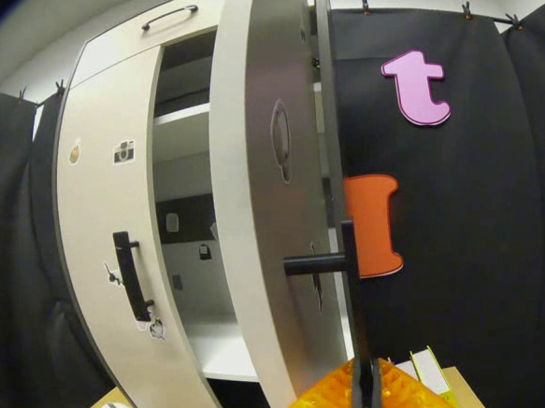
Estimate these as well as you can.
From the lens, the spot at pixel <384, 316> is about 54.2 centimeters away.
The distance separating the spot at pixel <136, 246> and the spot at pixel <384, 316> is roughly 49.4 centimeters.
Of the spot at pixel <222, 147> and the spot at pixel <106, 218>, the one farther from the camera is the spot at pixel <106, 218>.
